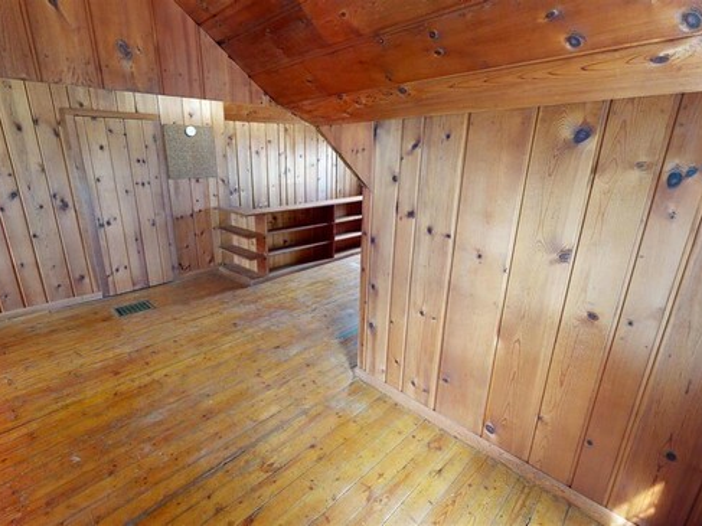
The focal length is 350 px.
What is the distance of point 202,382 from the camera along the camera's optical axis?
208 cm

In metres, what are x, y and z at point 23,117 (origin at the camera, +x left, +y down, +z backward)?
(2.63, -1.17, -2.52)

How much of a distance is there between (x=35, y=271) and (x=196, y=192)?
165cm

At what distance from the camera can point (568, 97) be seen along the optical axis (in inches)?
45.0

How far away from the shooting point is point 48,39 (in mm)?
1266

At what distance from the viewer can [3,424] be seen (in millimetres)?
1648

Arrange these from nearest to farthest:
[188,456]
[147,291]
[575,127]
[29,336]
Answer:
1. [575,127]
2. [188,456]
3. [29,336]
4. [147,291]

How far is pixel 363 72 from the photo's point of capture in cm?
130

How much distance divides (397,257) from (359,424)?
0.91 metres

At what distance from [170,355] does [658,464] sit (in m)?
2.55

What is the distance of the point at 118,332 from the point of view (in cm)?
261

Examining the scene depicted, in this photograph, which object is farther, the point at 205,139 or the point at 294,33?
the point at 205,139

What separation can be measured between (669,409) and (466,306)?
0.71 m

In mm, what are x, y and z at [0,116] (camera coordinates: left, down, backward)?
(2723, -1140, -2424)

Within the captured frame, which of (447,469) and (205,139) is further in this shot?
(205,139)

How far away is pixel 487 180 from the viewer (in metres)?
1.45

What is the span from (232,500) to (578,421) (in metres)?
1.41

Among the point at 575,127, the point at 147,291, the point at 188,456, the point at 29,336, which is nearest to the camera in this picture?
the point at 575,127

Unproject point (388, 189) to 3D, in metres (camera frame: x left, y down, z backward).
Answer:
(-0.17, -0.37, -1.77)

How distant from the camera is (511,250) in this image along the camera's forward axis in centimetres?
146

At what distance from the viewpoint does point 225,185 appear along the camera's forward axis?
398 cm

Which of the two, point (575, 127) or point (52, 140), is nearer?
point (575, 127)

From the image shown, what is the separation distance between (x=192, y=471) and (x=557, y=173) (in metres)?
1.91
